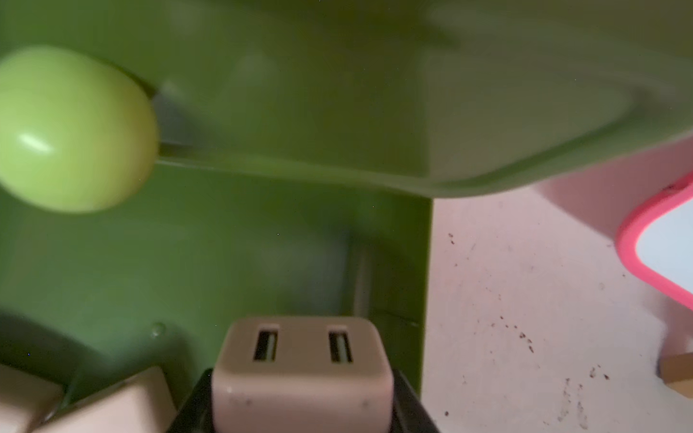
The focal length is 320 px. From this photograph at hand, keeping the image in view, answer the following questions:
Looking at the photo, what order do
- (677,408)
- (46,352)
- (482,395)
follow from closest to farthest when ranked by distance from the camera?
(46,352)
(482,395)
(677,408)

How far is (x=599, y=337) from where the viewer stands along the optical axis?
0.207 meters

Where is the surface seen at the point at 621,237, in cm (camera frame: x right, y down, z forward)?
(11.5, 0.8, 15.1)

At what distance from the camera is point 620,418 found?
7.92 inches

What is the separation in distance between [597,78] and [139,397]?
145 millimetres

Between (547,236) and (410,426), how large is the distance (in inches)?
6.84

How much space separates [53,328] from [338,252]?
12.5cm

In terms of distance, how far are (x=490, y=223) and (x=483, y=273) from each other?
27 millimetres

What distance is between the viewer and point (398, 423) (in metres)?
0.074

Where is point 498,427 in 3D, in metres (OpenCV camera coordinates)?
(0.076, 0.100, 0.178)

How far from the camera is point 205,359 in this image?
5.34 inches

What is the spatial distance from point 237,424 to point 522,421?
0.172m

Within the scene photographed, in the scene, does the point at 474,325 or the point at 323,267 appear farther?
the point at 474,325

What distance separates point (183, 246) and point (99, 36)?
0.112 meters

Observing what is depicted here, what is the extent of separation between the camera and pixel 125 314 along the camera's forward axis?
5.07 inches

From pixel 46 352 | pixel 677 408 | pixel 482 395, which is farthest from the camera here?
pixel 677 408

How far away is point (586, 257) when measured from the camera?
0.214 metres

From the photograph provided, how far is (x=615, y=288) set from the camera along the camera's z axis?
0.711 feet

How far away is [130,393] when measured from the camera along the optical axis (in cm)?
10.6

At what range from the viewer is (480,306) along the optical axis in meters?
0.186

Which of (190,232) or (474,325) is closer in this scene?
(190,232)

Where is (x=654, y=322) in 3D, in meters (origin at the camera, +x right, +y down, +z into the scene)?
(0.185, 0.060, 0.221)

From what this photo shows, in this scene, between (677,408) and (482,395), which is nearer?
(482,395)
